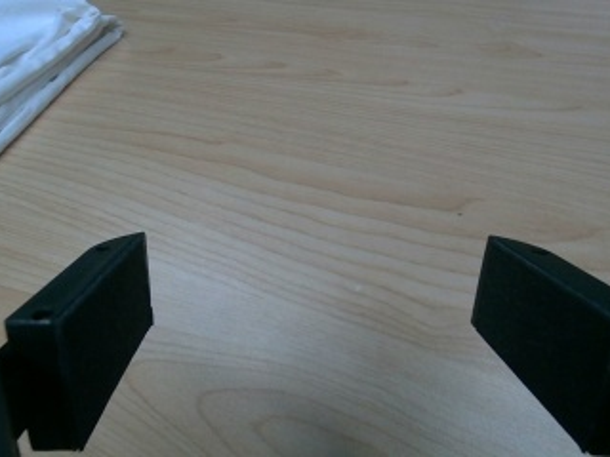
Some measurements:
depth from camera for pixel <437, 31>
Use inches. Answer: 12.6 in
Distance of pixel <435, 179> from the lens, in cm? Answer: 20.9 cm
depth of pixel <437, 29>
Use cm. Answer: 32.2 cm
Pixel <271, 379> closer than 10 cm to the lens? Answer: Nope
